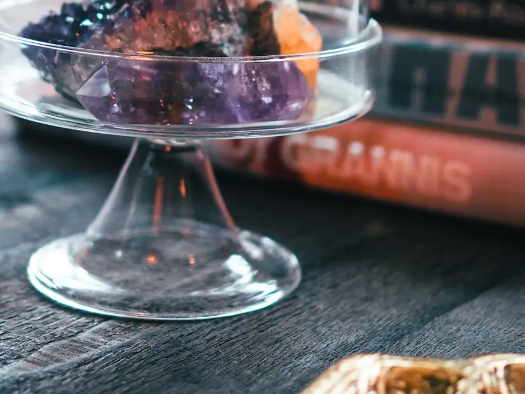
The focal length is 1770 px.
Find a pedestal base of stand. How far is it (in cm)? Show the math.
Position in the image: (164, 249)
Opposite edges: (40, 248), (294, 258)
Apparent size = sqrt((294 - 40)**2 + (258 - 248)**2) = 254 px
Physical size ~ 9.3 cm
Depth = focal length * physical size / apparent size = 1770 * 9.3 / 254 = 64.8 cm
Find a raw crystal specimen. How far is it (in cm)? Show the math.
Position in the image: (182, 30)
Opposite edges: (24, 50), (319, 41)
Apparent size = sqrt((319 - 24)**2 + (50 - 41)**2) = 295 px
Physical size ~ 9.9 cm
Depth = focal length * physical size / apparent size = 1770 * 9.9 / 295 = 59.4 cm
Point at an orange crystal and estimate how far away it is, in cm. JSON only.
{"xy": [297, 37], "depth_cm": 61.3}
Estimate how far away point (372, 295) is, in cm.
63.4
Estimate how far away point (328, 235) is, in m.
0.698
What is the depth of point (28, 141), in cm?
81.8
